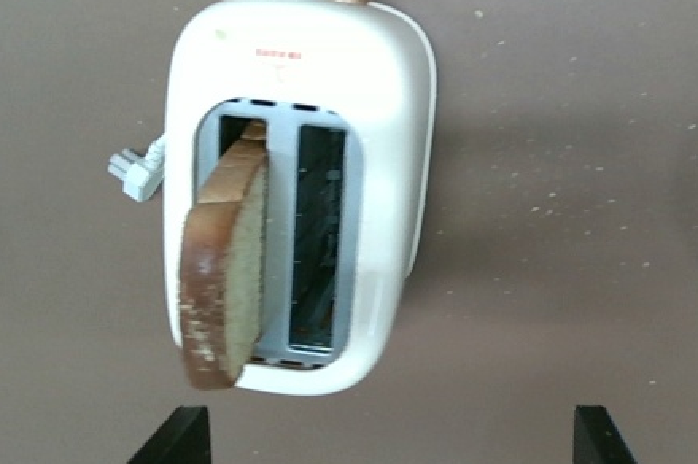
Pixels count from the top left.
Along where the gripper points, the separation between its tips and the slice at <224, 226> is 10.2 cm.
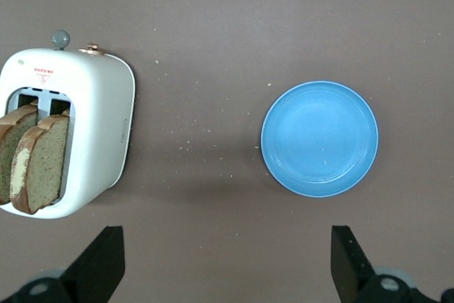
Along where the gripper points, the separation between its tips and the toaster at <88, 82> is 28.6 cm.
